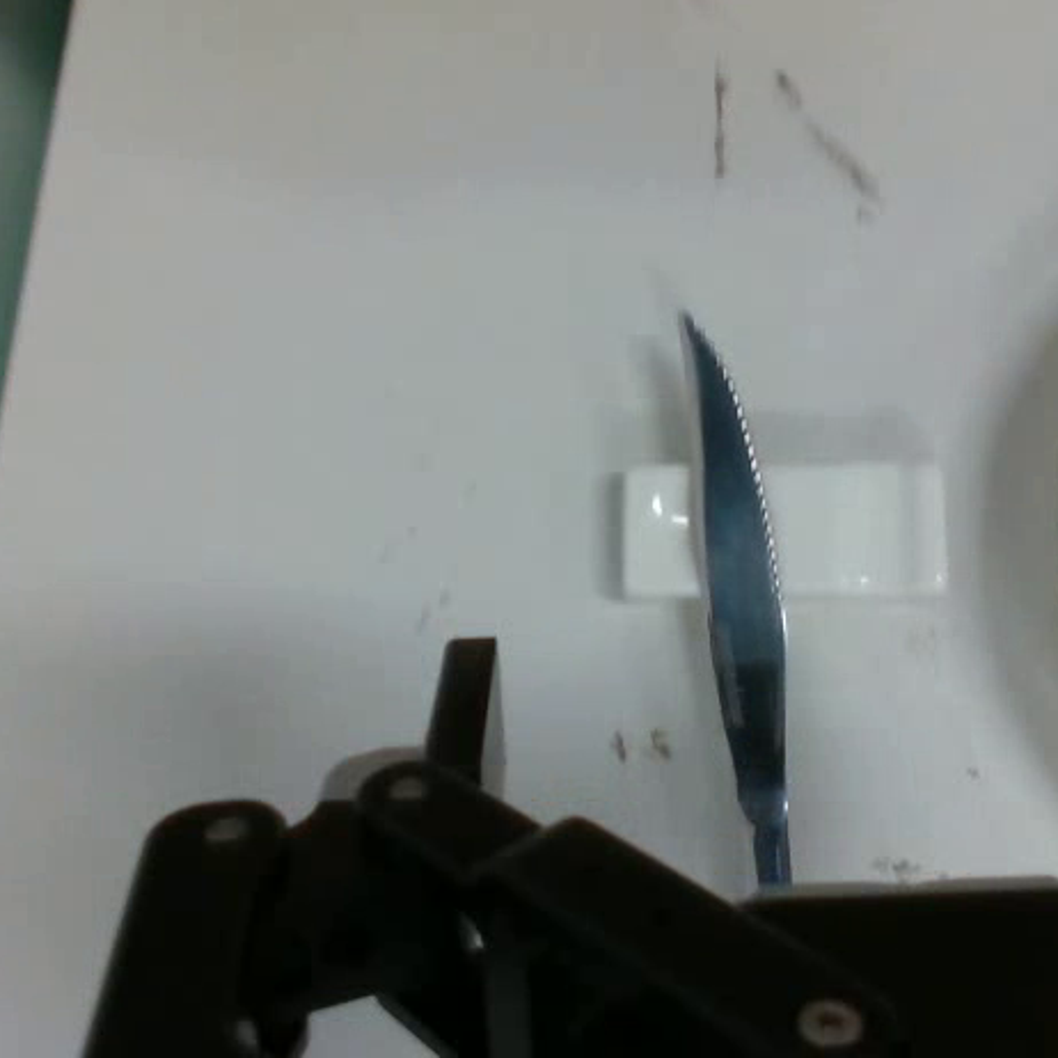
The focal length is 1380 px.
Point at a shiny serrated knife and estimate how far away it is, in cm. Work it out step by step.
Pixel: (738, 553)
Edge pixels: (709, 602), (780, 593)
Apparent span = sqrt((780 - 709)^2 + (602 - 593)^2) = 72 px
Actual span ≈ 1.6 cm
Distance from the camera = focal length * actual span / apparent span = 1380 * 1.6 / 72 = 30.7 cm
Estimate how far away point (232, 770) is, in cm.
33.5
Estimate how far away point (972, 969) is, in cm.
10.6
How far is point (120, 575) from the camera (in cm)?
34.7
